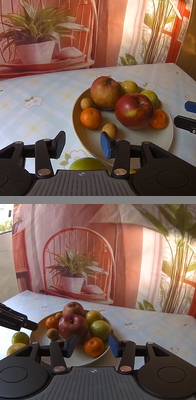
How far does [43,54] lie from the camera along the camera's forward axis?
1.310 feet

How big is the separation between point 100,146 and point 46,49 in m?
0.36

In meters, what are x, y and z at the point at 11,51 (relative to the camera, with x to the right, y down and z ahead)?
(-0.295, -0.169, 0.353)

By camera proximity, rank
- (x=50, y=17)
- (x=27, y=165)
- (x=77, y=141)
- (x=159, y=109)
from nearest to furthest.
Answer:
1. (x=27, y=165)
2. (x=77, y=141)
3. (x=159, y=109)
4. (x=50, y=17)

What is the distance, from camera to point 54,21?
337mm

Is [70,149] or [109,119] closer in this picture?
[70,149]

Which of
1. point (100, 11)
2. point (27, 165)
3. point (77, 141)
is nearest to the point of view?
point (27, 165)

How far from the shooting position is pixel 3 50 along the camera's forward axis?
34.0 centimetres

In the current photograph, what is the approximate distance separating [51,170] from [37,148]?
27 millimetres

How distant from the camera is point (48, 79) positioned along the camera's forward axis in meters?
0.33

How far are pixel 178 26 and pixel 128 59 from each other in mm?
336

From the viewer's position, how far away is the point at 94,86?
9.34 inches

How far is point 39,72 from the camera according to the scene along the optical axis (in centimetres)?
43.9

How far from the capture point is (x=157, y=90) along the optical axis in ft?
1.12

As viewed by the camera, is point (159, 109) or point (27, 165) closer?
point (27, 165)

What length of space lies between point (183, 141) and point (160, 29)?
479 mm

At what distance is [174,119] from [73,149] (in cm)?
16.5

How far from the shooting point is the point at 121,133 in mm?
225

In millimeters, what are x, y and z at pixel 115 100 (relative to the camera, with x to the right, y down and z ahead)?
(31, 5, 232)

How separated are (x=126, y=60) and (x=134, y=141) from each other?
1.383 ft

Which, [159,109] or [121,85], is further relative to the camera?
[121,85]

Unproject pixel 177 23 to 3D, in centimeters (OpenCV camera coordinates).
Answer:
(40.7, -36.6, 46.7)

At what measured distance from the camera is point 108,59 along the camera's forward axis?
52.5cm
